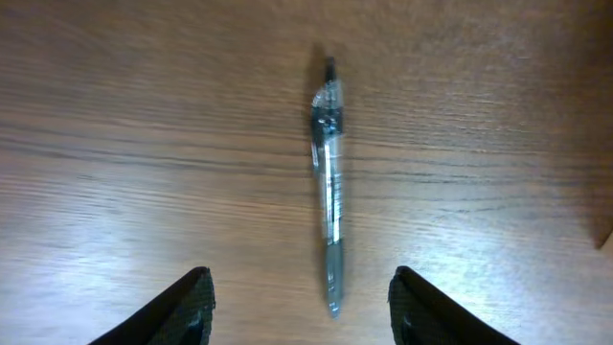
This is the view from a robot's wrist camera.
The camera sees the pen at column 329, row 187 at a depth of 0.155 m.
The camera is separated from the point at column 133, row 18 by 0.129 m.
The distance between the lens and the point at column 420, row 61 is 0.138 m.
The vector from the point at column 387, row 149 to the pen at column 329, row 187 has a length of 0.034 m.
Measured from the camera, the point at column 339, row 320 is 0.191 m away.
